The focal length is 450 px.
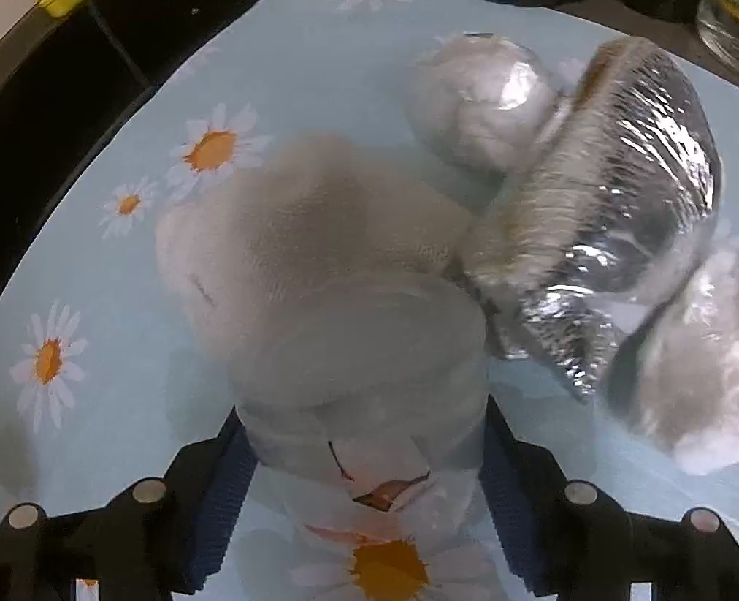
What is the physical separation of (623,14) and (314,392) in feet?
0.831

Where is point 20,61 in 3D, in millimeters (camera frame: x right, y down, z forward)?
(-469, -321, 401)

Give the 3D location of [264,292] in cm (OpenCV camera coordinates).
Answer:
(-2.8, -0.2, 11.9)

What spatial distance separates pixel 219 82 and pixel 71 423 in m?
0.197

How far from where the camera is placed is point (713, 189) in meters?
0.088

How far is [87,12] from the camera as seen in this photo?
42.4cm

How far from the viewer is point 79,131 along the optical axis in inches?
20.44

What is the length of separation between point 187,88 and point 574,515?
27.5 centimetres

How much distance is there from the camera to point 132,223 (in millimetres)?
199

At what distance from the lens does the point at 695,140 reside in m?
0.084

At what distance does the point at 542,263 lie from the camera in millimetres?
92

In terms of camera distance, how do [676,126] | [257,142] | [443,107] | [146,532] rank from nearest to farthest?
[146,532], [676,126], [443,107], [257,142]

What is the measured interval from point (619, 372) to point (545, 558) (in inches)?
3.22

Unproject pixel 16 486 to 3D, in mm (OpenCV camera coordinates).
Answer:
(-178, 95, 160)

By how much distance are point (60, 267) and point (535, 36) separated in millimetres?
277

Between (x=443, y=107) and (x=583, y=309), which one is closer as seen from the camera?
(x=583, y=309)

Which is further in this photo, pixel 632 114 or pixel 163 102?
pixel 163 102

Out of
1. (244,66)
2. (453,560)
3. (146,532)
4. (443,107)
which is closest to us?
(146,532)

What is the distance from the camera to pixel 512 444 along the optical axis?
93mm

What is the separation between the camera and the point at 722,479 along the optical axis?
102 mm

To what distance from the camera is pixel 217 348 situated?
12.5 centimetres

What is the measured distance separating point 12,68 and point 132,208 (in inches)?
19.27

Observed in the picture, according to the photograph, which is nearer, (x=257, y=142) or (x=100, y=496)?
(x=100, y=496)
